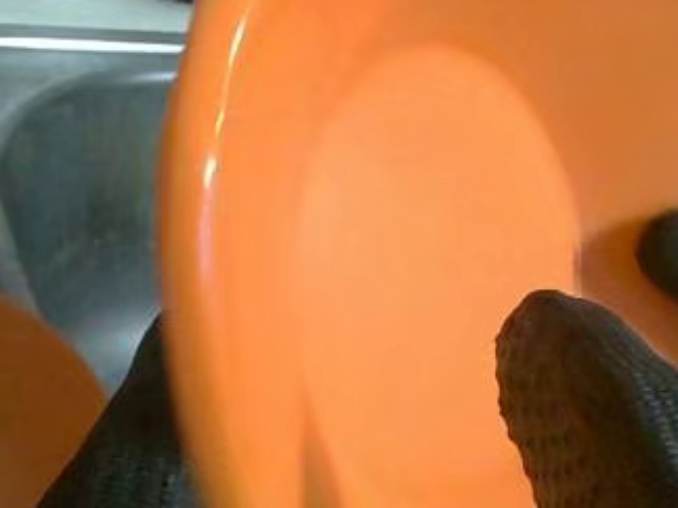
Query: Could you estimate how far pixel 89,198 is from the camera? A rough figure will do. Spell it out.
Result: Forty-two centimetres
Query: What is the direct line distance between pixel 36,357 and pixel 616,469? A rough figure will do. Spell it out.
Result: Eighteen centimetres
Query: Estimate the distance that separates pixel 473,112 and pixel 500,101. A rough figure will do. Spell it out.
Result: One centimetre
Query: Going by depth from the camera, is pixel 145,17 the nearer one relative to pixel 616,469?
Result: No
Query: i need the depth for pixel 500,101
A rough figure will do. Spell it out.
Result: Seventeen centimetres
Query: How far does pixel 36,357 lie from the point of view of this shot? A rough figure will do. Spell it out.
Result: Twenty-two centimetres
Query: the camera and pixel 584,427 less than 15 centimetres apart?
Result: Yes
